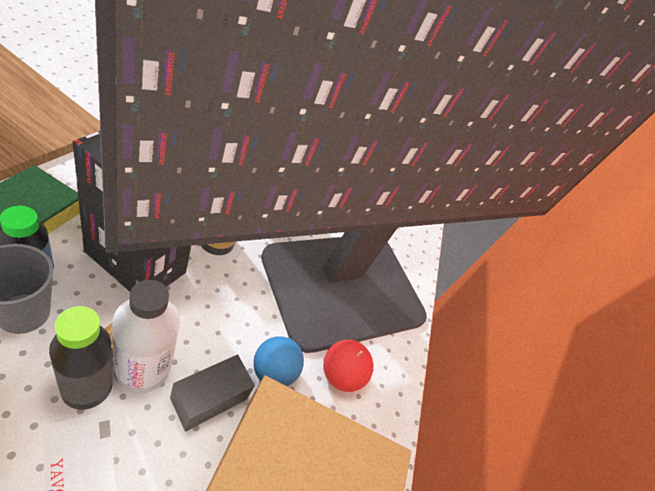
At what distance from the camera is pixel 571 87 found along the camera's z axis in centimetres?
42.6

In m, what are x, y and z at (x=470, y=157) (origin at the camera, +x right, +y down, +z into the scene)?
(0.153, -0.094, 0.461)

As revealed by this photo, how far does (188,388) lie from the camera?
0.42 meters

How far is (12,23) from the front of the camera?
726mm

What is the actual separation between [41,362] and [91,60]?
0.55 m

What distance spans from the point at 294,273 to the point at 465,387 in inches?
24.24

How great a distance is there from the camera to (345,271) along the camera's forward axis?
59.5 cm

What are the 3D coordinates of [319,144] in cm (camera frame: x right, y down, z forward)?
(-0.7, -8.5, 36.0)

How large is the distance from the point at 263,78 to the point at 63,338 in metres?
0.24

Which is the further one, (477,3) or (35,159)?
(35,159)

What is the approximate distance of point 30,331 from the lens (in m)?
0.44

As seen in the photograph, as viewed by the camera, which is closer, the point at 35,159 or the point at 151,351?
the point at 151,351

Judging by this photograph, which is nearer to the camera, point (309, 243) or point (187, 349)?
point (187, 349)

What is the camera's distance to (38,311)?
420mm

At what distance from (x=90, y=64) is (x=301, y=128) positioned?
0.59 metres

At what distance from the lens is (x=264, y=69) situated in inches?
11.18

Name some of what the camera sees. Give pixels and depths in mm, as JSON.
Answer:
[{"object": "monitor", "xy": [355, 130], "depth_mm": 363}, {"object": "cup", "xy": [23, 281], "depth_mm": 445}, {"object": "bottle", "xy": [81, 358], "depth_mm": 344}]

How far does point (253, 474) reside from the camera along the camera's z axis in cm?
38.6
